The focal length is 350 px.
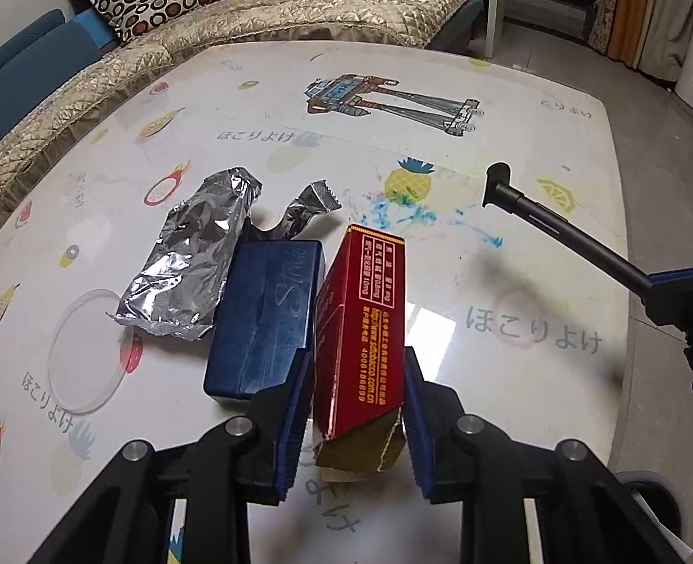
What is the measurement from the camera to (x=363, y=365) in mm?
98

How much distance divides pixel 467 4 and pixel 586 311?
126.1 centimetres

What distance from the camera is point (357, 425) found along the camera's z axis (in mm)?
89

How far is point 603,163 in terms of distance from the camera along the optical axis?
0.241 m

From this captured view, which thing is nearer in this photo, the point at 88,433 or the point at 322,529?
the point at 322,529

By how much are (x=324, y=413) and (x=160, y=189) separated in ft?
0.883

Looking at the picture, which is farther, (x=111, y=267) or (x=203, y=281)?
(x=111, y=267)

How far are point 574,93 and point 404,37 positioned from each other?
0.459m

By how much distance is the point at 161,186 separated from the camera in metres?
0.275

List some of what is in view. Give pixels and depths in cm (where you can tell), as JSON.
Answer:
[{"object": "dark blue box", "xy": [263, 322], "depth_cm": 16.5}, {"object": "crumpled silver foil wrapper", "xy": [196, 261], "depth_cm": 19.4}, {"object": "quilted sofa", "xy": [71, 114]}, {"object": "worktop", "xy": [522, 278], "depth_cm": 18.7}, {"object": "red carton", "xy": [360, 334], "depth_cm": 10.3}]

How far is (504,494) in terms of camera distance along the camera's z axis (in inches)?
2.14

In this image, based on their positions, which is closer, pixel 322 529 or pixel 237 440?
pixel 237 440

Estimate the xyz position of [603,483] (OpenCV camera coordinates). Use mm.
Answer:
(55, 44, 50)

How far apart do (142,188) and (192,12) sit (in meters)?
1.476

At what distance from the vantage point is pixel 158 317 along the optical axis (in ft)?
0.598

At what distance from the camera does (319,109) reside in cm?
31.3

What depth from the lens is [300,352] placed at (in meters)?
0.112

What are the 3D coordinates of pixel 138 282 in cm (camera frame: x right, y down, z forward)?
(-13.4, 0.1, 19.6)
